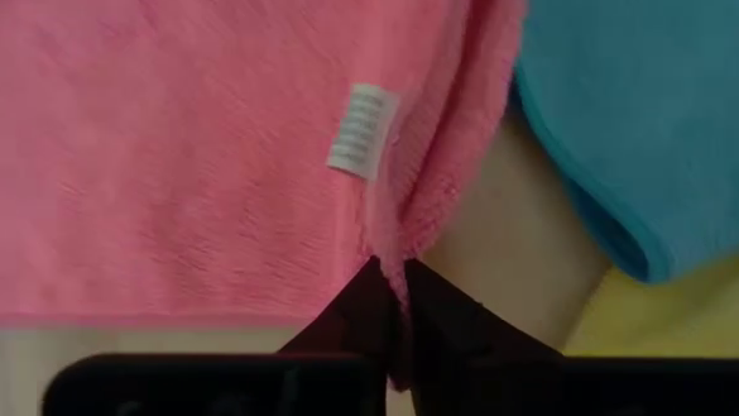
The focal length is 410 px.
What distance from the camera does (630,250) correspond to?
126 millimetres

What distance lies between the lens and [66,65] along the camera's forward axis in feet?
0.501

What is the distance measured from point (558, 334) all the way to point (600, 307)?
18 mm

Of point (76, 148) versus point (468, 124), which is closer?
point (468, 124)

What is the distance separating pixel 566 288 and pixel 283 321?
0.325 ft

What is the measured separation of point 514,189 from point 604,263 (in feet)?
0.129

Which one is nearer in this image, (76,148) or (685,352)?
(685,352)

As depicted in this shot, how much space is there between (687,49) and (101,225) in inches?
8.29

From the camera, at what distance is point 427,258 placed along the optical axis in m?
0.145

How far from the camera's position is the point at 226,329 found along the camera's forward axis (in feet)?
0.487

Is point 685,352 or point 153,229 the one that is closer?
point 685,352

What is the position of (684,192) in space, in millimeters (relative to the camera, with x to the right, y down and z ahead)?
(93, -4, 121)

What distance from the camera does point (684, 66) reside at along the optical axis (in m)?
0.132

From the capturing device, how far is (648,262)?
0.120 m

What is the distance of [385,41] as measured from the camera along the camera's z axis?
0.434 ft

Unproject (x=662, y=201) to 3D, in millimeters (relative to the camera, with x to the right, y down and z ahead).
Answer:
(86, -2, 120)

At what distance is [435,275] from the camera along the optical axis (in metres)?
0.092
